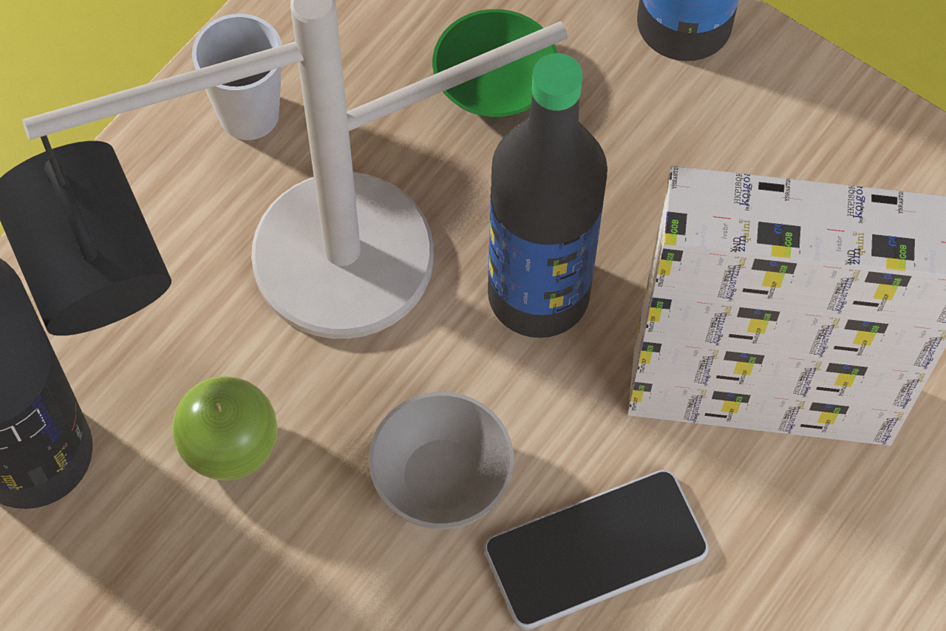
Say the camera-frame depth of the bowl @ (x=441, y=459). 138 cm
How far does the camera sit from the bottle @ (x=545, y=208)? 125 cm
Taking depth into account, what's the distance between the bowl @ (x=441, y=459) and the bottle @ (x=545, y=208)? 23 cm
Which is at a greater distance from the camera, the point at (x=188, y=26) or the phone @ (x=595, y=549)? the point at (x=188, y=26)
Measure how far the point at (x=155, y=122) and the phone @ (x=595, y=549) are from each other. 48 cm
